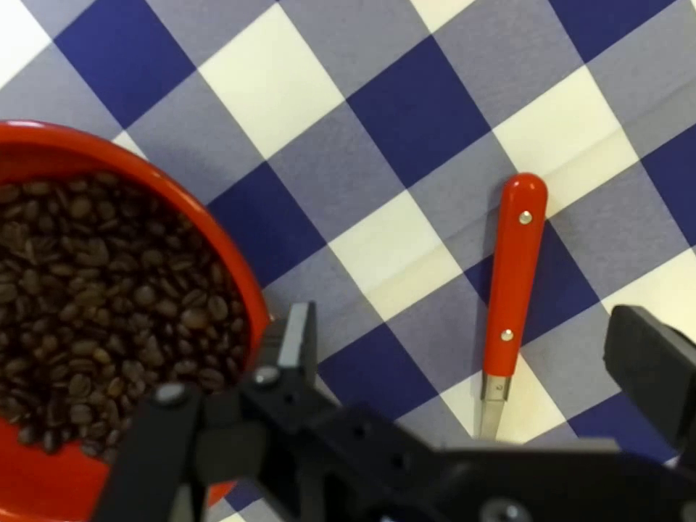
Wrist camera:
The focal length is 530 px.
How long is the red handle in actual size? Roughly is fine. Spell it out.
Nine centimetres.

Please check if the red handle's width goes beyond 3.9 centimetres.
No.

